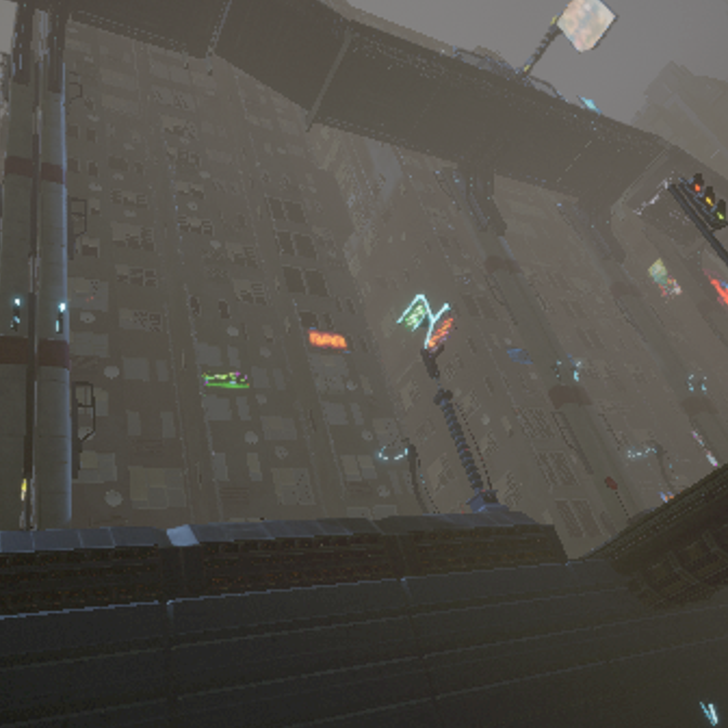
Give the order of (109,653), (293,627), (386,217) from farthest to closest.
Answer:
(386,217) > (293,627) > (109,653)

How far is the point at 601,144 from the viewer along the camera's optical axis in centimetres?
4410

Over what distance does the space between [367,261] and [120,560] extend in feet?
139

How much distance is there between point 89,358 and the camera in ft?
94.8

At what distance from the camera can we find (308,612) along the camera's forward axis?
16.1 metres

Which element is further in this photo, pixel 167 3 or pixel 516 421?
pixel 516 421

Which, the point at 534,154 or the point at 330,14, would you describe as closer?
the point at 330,14

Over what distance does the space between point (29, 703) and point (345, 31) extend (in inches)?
1245

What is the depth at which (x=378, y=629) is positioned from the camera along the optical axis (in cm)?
1667

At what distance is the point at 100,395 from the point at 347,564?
1547 cm

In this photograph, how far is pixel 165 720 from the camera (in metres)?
13.4

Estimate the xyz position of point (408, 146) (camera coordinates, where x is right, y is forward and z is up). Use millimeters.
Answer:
(2652, 41152, 13148)

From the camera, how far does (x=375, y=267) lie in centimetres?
5574

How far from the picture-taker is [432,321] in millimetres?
26249

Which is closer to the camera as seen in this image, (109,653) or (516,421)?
(109,653)

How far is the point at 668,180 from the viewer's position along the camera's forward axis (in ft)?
155

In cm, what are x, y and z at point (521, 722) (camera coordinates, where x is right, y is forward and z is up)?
(382, 1719, -868)

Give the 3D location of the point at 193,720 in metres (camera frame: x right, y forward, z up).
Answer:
(-3.30, 13.65, -6.86)

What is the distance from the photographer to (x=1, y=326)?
863 inches

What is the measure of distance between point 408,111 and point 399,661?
3032 cm

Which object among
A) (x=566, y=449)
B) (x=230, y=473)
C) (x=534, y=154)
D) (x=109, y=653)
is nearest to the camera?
(x=109, y=653)

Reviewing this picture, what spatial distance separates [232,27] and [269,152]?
1128cm

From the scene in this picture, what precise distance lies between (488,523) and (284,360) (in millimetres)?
17979
